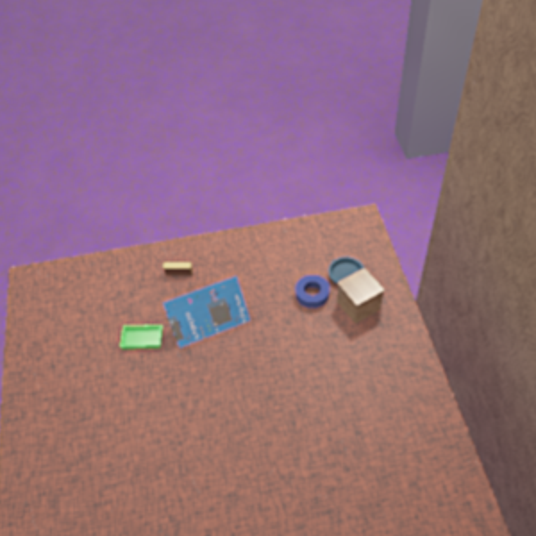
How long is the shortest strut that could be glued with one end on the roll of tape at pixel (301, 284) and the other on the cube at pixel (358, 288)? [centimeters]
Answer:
approx. 1.6 centimeters
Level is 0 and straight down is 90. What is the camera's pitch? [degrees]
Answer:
approx. 50 degrees
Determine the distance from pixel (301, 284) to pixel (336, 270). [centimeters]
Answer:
approx. 8.2 centimeters
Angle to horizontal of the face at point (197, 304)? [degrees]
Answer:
approx. 62 degrees
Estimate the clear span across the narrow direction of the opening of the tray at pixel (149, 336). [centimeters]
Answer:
approx. 3.7 centimeters
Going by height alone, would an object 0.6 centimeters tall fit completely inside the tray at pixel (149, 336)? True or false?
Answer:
true
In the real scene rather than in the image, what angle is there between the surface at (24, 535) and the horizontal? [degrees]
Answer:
approx. 0 degrees
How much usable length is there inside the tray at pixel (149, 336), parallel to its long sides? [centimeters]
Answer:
approx. 6.3 centimeters
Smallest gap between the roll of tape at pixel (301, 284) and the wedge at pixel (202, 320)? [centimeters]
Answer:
approx. 9.3 centimeters
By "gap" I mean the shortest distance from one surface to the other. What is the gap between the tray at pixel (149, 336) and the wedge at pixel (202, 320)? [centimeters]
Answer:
approx. 1.6 centimeters
